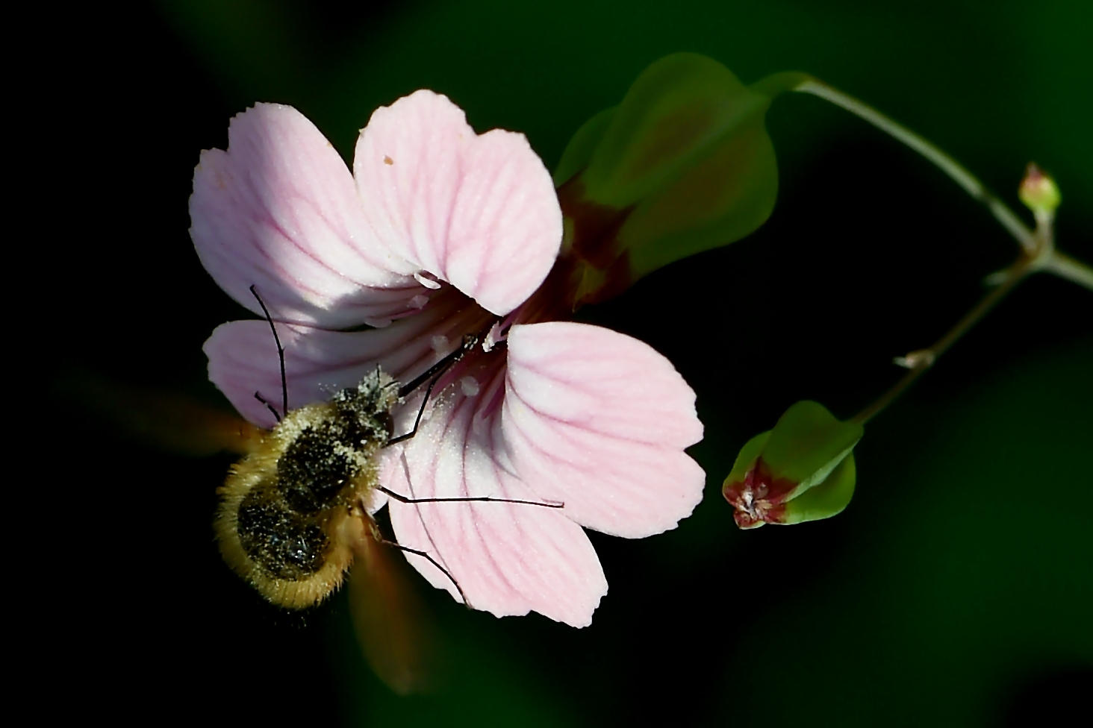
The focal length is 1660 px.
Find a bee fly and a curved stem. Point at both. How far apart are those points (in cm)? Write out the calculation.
Bee fly: at (317, 489), depth ≈ 5.5 cm
Curved stem: at (929, 155), depth ≈ 6.1 cm
Gap across the image ≈ 2.5 cm
Depth gap = 6.1 − 5.5 = 0.6 cm
Total distance = √(gap across the image² + depth gap²) = √(2.5² + 0.6²) = 2.6 cm
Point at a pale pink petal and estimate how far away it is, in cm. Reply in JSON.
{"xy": [329, 355], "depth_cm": 5.8}
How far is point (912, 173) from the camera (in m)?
0.072
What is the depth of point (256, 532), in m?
0.056
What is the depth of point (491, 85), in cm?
7.4
